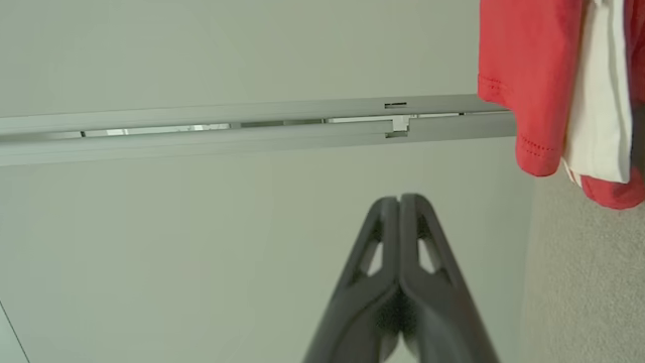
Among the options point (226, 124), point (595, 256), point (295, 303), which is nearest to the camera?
point (595, 256)

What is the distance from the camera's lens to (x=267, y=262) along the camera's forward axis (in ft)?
2.79

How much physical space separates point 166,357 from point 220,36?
1.918 feet

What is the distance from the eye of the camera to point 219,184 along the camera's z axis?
0.79m

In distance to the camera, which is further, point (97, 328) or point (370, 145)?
point (97, 328)

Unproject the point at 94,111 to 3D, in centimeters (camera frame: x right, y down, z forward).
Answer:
(-32.4, -10.2, 75.7)

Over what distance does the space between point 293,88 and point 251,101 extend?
0.212 ft

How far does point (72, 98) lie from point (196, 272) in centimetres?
32.6

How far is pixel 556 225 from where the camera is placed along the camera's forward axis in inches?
11.85

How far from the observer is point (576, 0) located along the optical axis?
0.19 meters

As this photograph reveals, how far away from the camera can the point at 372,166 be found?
0.78m

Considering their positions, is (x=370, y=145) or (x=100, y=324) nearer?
(x=370, y=145)

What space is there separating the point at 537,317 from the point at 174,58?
1.900 feet

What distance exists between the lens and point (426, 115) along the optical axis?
0.74m

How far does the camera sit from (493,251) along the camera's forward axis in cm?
82.9

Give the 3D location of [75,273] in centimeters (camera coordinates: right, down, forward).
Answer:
(-40.1, 15.1, 87.1)

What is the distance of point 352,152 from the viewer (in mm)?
766

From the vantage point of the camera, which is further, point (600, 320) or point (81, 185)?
point (81, 185)

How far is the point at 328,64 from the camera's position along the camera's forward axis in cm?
71.6

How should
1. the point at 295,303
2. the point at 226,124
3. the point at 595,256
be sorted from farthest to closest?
1. the point at 295,303
2. the point at 226,124
3. the point at 595,256

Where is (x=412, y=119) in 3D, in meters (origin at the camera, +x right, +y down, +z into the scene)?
(0.138, -0.094, 0.740)

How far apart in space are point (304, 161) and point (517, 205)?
0.35 metres

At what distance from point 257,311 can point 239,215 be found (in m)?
0.19
